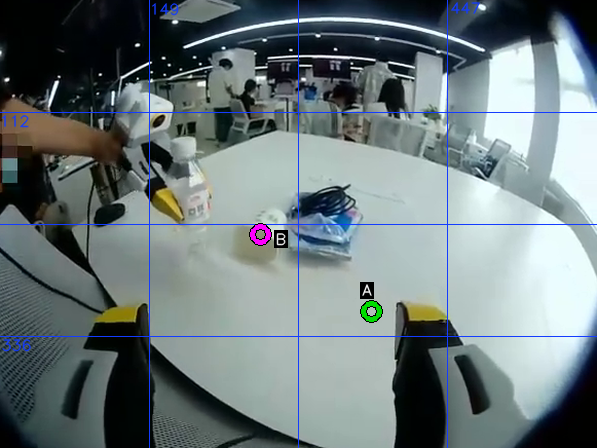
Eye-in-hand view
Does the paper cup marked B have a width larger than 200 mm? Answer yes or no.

No

